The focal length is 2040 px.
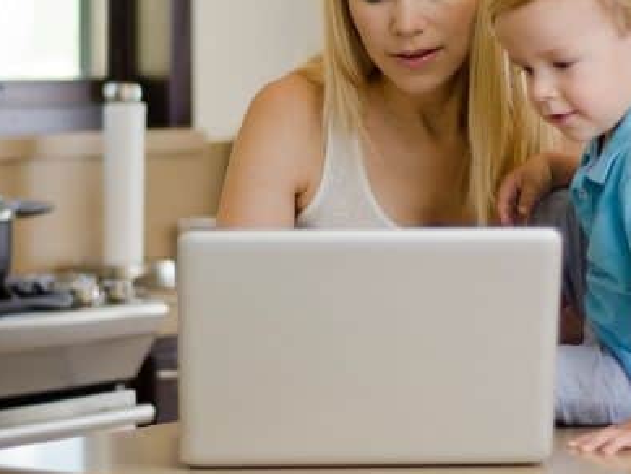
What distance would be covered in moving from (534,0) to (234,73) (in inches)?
100

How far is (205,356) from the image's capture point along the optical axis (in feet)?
5.35

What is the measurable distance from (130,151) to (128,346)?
522 millimetres

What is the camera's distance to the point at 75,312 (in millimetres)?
3360

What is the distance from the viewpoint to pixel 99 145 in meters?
4.06

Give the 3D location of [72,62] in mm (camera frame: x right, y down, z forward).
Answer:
(-506, -363, 4263)

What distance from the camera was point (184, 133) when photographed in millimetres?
4193

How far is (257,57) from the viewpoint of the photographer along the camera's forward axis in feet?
14.4

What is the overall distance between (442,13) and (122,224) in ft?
6.00

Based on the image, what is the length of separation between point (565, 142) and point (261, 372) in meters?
0.76

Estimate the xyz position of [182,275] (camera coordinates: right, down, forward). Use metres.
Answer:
(-0.10, 0.03, 1.61)

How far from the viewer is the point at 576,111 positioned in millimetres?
1876

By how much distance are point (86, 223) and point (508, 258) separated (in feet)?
8.26

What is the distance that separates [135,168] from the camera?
3.89m

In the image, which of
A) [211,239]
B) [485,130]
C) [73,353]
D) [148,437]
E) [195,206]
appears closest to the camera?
[211,239]

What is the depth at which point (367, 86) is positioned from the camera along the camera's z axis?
2.33m

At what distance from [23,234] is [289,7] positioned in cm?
84

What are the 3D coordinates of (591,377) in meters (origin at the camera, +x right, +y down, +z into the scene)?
(0.26, 0.13, 1.92)

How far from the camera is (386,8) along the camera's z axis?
7.05ft

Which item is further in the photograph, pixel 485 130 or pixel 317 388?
pixel 485 130

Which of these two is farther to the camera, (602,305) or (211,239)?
(602,305)

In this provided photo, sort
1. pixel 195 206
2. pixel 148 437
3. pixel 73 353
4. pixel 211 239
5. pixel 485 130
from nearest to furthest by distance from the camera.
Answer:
pixel 211 239 → pixel 148 437 → pixel 485 130 → pixel 73 353 → pixel 195 206

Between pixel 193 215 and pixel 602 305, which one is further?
pixel 193 215
